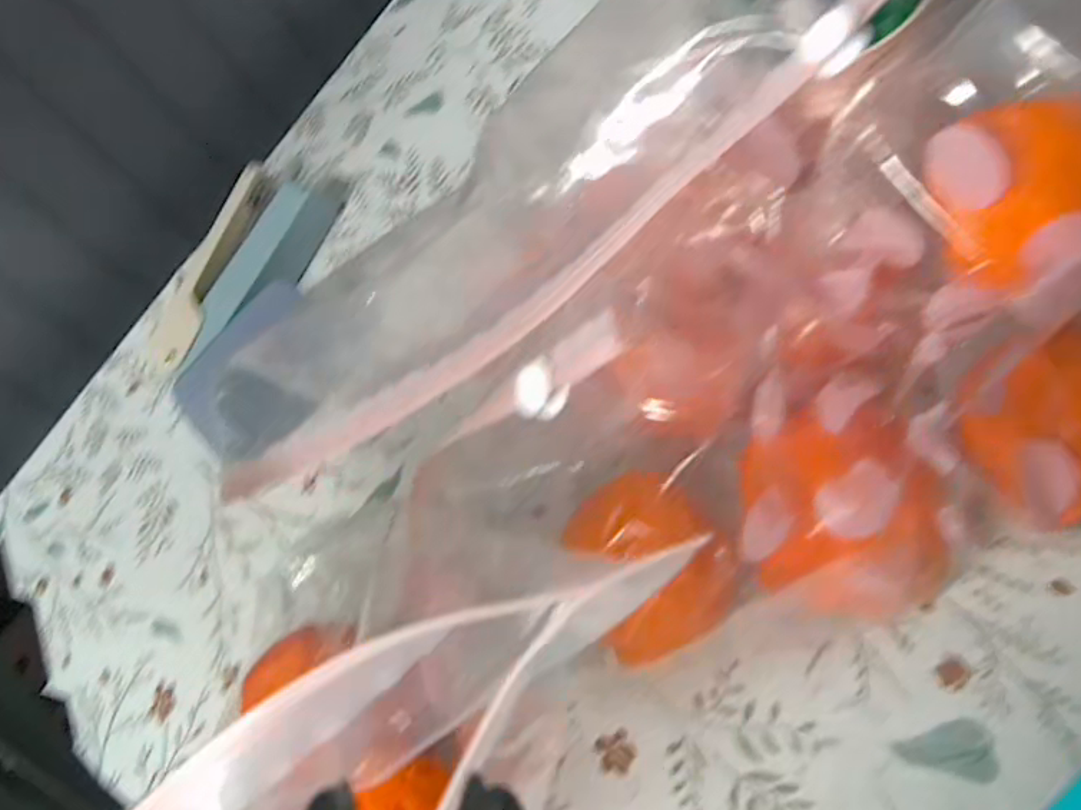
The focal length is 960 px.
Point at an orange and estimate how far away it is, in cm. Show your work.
Location: (640, 517)
Endpoints: (611, 481), (691, 641)
Apparent size = √((691 - 611)² + (641 - 481)²) = 179 px
Physical size ≈ 6.8 cm
Distance from the camera = focal length · physical size / apparent size = 960 · 6.8 / 179 = 36.5 cm
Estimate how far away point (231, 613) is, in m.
0.529
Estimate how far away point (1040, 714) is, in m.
0.332
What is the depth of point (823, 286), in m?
0.355
